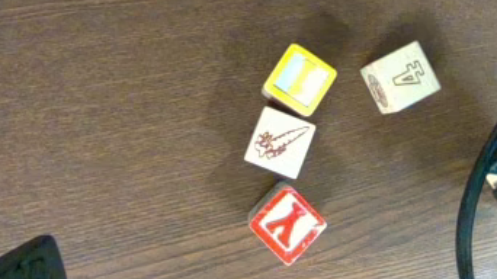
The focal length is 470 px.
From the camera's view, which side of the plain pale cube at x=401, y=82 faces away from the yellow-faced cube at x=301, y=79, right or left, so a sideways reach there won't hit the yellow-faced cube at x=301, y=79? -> right
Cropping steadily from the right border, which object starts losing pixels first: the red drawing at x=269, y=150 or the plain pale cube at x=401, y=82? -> the plain pale cube
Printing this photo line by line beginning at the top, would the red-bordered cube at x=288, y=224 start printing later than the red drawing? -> yes
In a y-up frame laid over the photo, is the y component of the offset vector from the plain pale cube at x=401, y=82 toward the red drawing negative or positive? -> negative
